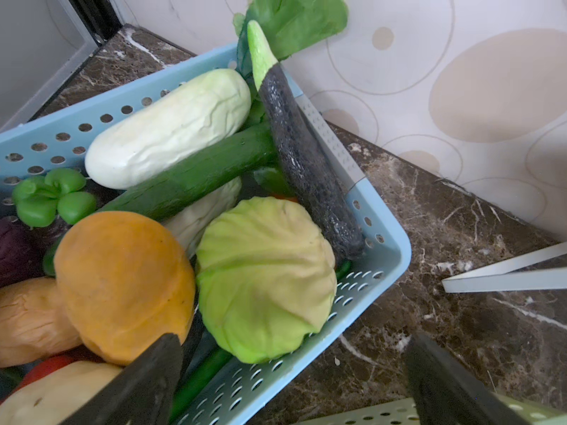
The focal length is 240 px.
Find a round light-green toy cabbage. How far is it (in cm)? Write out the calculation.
Position in the image: (267, 282)
Edges: (220, 215), (303, 338)
Span in the image = sqrt((303 - 220)^2 + (338 - 215)^2) = 148 px
Real span: about 8.2 cm
Depth = focal length * real span / span in the image = 240 * 8.2 / 148 = 13.3 cm
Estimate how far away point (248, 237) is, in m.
0.134
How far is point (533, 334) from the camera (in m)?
0.253
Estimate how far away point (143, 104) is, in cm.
17.9
